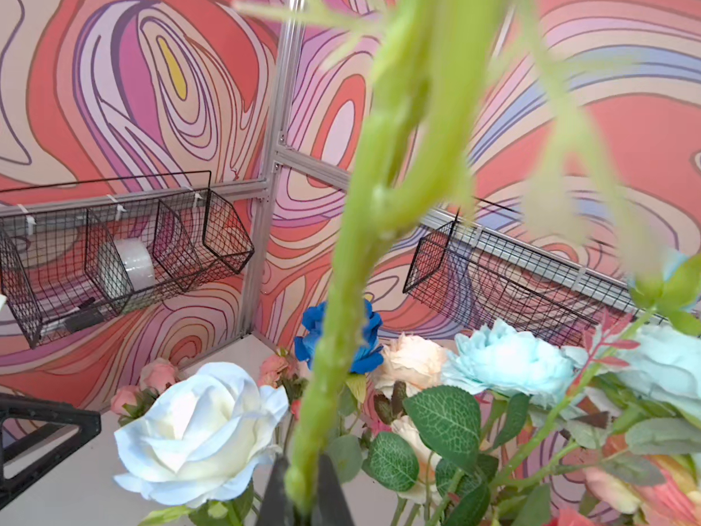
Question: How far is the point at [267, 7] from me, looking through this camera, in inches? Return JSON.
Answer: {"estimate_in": 27.2}

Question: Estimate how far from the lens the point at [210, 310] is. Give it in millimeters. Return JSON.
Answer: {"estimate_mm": 932}

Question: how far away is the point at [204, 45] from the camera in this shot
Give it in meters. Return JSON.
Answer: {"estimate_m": 0.643}

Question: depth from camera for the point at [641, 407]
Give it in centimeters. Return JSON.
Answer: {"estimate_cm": 20.3}

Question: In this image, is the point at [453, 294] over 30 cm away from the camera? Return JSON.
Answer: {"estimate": true}

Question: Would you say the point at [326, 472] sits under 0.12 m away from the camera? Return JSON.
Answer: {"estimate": true}

